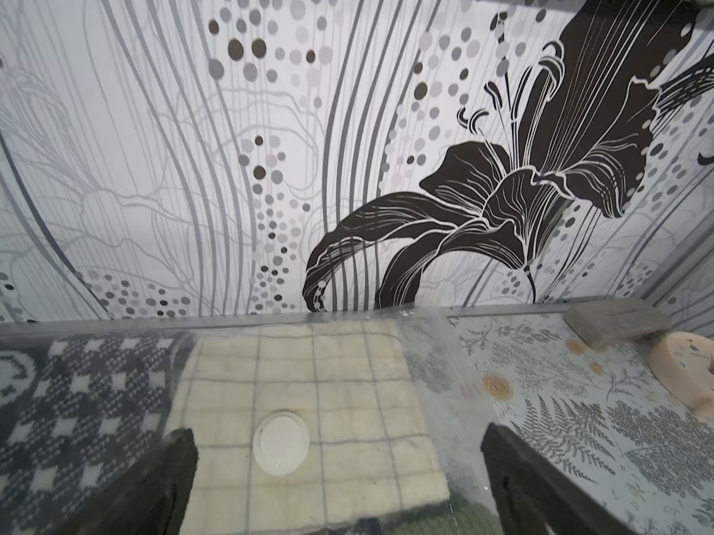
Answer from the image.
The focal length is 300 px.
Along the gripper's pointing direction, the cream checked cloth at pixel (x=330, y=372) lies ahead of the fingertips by 20.7 cm.
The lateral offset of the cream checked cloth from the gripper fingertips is 0.4 cm left.
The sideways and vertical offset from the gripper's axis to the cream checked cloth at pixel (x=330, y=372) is 0.4 cm left and 17.8 cm down.
